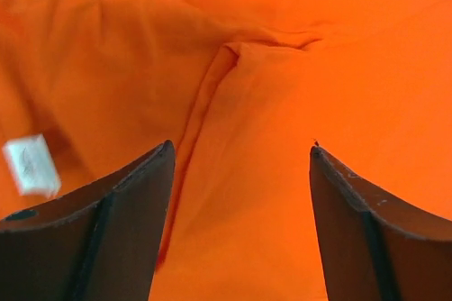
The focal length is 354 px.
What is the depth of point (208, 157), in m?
0.23
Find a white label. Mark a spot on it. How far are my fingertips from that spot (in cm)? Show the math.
Where the fingertips would meet: pixel (241, 153), depth ≈ 14.9 cm
White label: pixel (31, 164), depth ≈ 17.6 cm
Ahead = object depth − fingertip depth = 17.6 − 14.9 = 2.7 cm
Right of the fingertips ≈ -10.7 cm
Down from the fingertips ≈ 0.9 cm
Total distance = √(ahead² + right² + down²) = √(2.7² + (-10.7)² + 0.9²) = 11.1 cm
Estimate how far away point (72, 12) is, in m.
0.17
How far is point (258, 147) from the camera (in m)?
0.25
